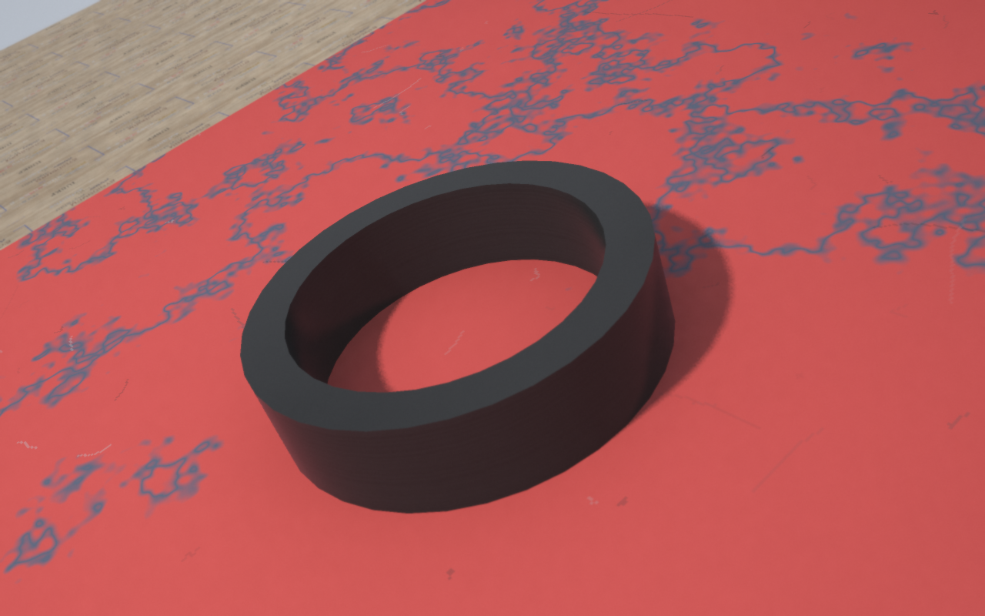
**Question:** If you stretched a string from pixel (614, 200) straight to pixel (269, 405), how long would it be?
a: 59 mm
b: 90 mm
**Answer:** b: 90 mm

**Question:** Which object has the greater depth, pixel (338, 486) or pixel (482, 202)?
a: pixel (482, 202)
b: pixel (338, 486)
**Answer:** a: pixel (482, 202)

**Question:** Compare the depth of pixel (598, 266) and pixel (269, 405). Which is farther?
a: pixel (598, 266)
b: pixel (269, 405)
**Answer:** a: pixel (598, 266)

**Question:** does pixel (642, 348) sit further than 500 mm away from the lens
a: Yes
b: No
**Answer:** b: No

**Question:** Work out how far pixel (947, 243) is from the camera's viewpoint.
a: 123 mm
b: 222 mm
**Answer:** b: 222 mm

**Question:** Could you tell me how far apart pixel (338, 486) and pixel (598, 266) really are?
a: 152 mm
b: 277 mm
c: 84 mm
d: 46 mm
**Answer:** c: 84 mm

